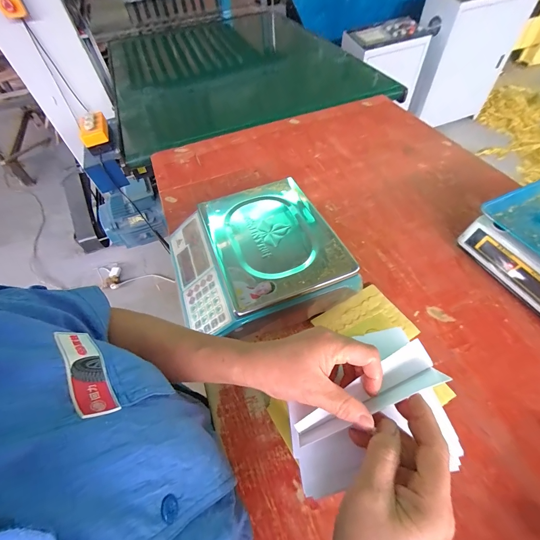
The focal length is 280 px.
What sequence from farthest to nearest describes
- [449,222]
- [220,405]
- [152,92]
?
1. [152,92]
2. [449,222]
3. [220,405]

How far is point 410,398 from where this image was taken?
251 millimetres

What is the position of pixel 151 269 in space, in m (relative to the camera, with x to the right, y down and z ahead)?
(-0.701, -0.001, 1.647)

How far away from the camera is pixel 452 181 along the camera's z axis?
0.757 meters

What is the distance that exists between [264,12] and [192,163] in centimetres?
180.1

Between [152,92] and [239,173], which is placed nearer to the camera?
[239,173]

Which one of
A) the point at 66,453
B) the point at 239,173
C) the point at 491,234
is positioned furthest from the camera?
the point at 239,173

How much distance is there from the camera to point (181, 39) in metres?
1.556

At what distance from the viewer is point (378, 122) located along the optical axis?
3.150ft

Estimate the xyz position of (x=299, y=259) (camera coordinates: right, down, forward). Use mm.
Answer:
(52, -19, 495)

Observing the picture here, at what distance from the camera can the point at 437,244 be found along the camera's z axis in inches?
24.92

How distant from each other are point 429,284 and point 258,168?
56.9 cm

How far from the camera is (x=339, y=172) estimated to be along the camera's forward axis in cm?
79.5

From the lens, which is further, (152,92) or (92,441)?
(152,92)

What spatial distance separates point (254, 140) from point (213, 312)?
0.675m

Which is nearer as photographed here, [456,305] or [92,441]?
[92,441]

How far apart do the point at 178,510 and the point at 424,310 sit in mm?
501

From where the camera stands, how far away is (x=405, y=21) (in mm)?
1874

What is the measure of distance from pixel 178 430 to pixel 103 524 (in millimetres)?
76

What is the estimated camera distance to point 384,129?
0.927 m

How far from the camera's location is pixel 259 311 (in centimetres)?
45.7

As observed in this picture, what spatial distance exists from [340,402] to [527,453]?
1.222 feet

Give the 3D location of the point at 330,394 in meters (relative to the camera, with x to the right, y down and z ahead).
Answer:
(0.054, 0.110, 0.247)
